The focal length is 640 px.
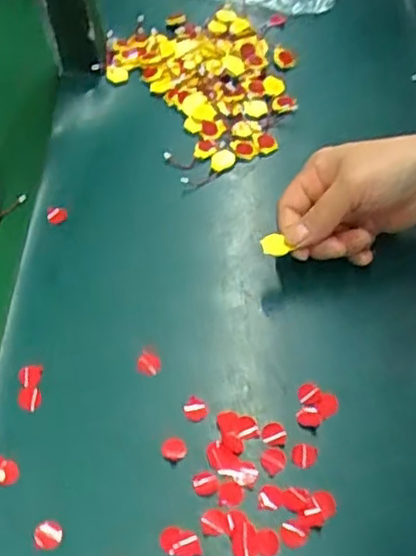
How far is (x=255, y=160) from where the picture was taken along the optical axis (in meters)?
0.578

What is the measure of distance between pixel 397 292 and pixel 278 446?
0.148m

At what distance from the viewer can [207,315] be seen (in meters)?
0.478

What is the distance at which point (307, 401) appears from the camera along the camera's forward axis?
16.89 inches

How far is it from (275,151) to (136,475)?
0.317m

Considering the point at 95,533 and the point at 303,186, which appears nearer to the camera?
the point at 95,533

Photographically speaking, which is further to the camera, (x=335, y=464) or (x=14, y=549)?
(x=335, y=464)

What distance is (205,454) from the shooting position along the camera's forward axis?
0.408 metres

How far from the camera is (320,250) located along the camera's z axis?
47.3 cm

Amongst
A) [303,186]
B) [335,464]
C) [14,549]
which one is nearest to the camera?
[14,549]

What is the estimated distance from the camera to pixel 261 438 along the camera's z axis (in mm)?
414

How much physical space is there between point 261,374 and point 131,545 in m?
0.145

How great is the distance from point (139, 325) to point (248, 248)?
108 mm

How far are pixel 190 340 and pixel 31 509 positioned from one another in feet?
0.526

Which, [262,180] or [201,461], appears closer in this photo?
[201,461]

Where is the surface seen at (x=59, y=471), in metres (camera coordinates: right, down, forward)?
(-0.097, 0.126, 0.403)

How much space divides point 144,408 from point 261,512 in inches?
4.13

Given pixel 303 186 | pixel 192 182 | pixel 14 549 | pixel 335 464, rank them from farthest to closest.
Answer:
pixel 192 182 > pixel 303 186 > pixel 335 464 > pixel 14 549

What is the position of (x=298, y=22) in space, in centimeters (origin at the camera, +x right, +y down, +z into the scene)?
(9.2, -26.3, 69.6)

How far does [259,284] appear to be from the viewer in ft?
1.599

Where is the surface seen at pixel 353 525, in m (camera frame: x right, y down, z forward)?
(0.087, 0.149, 0.378)

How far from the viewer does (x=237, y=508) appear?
38.6 cm

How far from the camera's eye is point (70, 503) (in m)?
0.388
